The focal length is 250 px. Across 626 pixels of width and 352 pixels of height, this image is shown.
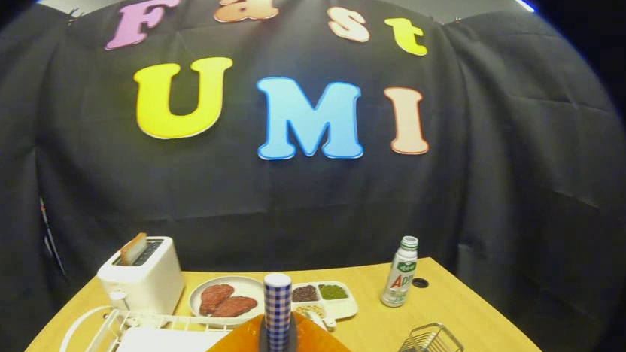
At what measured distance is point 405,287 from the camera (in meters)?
0.492

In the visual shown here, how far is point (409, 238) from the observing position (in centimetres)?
51.3

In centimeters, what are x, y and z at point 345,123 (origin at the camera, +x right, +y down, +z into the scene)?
(11.6, -21.2, 84.5)

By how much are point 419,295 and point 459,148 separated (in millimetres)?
757

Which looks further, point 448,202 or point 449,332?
point 448,202

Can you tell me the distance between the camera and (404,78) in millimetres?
923

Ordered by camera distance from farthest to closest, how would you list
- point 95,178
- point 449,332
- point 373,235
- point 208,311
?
point 373,235
point 95,178
point 208,311
point 449,332

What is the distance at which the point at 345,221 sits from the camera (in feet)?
2.819

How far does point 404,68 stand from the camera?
0.925 m

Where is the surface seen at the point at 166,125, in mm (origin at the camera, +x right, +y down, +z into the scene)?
(-438, -202, 656)

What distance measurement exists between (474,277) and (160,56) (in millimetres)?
1561

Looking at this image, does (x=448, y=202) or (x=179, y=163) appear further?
(x=448, y=202)

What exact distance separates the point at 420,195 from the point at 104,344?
113.3 centimetres

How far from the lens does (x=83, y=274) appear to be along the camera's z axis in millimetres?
540

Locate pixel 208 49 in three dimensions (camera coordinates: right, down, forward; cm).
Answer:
(-32.9, -52.4, 69.0)

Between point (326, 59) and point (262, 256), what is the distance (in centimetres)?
84.0

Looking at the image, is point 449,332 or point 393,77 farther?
point 393,77

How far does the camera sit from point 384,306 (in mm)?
506

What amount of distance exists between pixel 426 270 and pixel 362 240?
0.277m

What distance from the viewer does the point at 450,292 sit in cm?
55.1

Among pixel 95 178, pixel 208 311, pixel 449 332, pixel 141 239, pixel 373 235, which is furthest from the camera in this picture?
pixel 373 235

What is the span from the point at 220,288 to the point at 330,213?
1.518ft

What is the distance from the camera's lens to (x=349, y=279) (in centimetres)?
65.1
